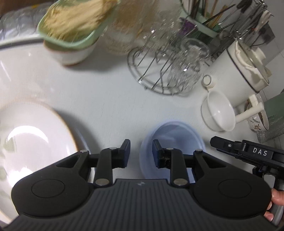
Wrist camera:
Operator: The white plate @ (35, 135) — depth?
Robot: I'd say 159 mm.
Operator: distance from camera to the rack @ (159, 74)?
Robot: Its depth is about 323 mm.
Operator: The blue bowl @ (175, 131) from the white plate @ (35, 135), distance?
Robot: 231 mm or so.
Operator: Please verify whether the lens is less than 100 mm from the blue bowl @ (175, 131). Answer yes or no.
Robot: no
